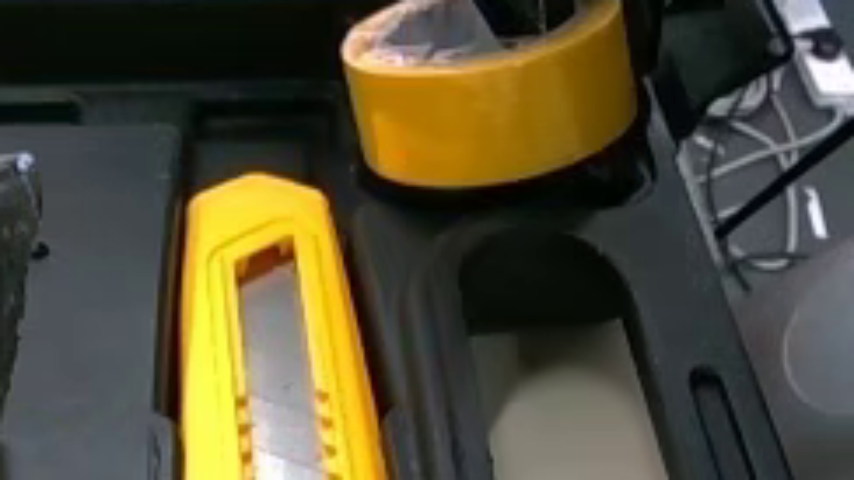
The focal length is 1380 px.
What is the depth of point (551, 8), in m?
0.218
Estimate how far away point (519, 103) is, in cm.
21.4
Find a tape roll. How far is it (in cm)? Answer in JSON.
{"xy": [467, 106], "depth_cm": 21.4}
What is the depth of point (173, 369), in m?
0.213
